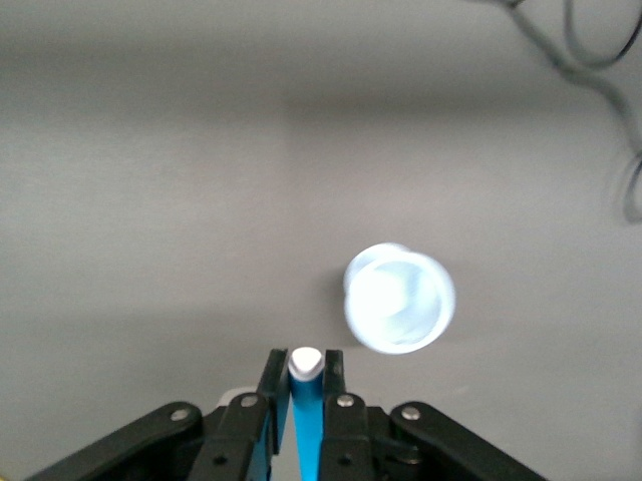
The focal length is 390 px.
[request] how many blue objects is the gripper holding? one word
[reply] one
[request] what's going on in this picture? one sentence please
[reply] a black gripper is holding a blue object with a white rounded tip above a plain greyish surface, with a pale, shiny cup-like object nearby and a dark cable in the corner.
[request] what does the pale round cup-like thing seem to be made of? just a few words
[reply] clear or whitish plastic, it seems
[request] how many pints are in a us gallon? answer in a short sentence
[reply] there are 8 pints in a us gallon.
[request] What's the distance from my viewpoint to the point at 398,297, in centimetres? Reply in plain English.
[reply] The photo places the point at 398,297 at a depth of 43.1 cm.
